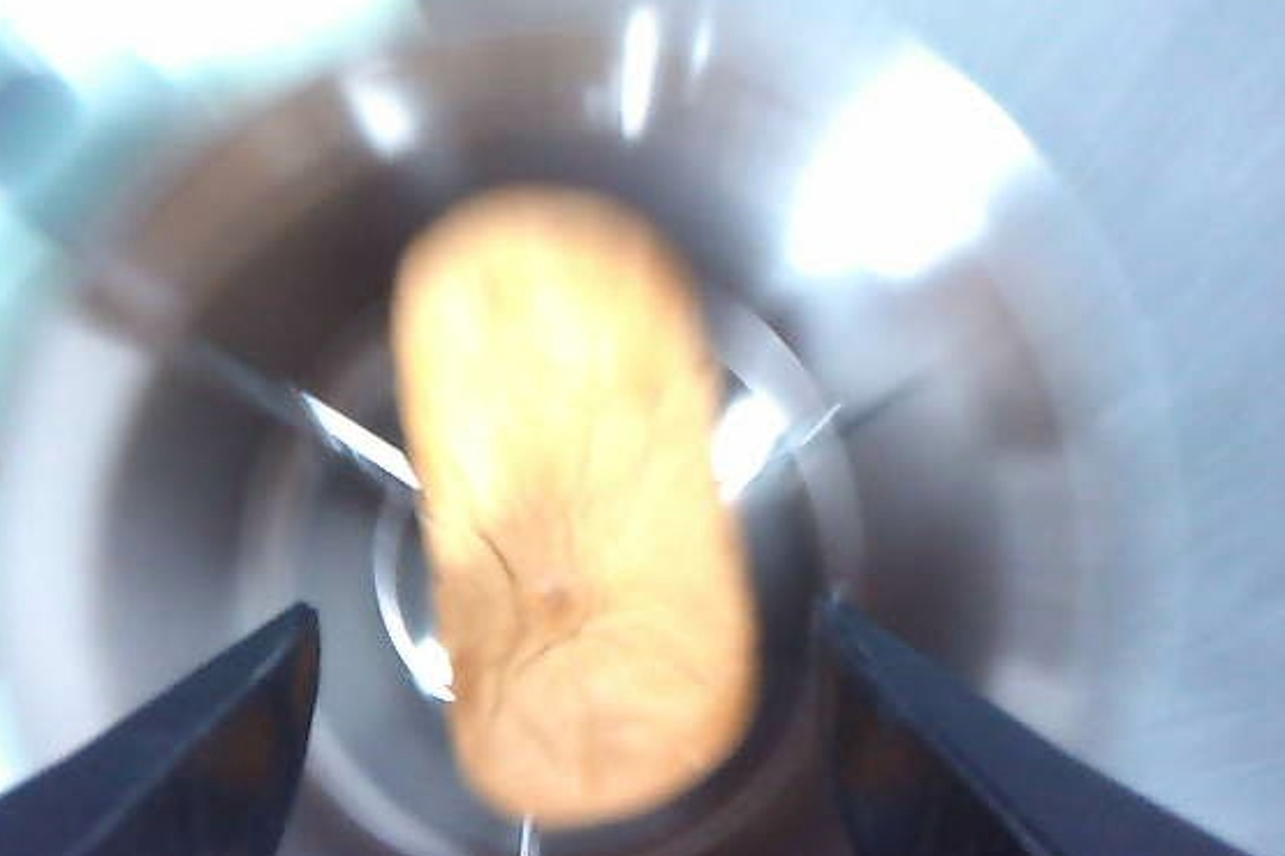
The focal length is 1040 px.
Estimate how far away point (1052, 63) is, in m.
0.30
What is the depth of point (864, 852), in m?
0.11
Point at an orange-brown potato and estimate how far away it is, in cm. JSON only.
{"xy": [579, 503], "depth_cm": 13.9}
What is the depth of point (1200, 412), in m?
0.28
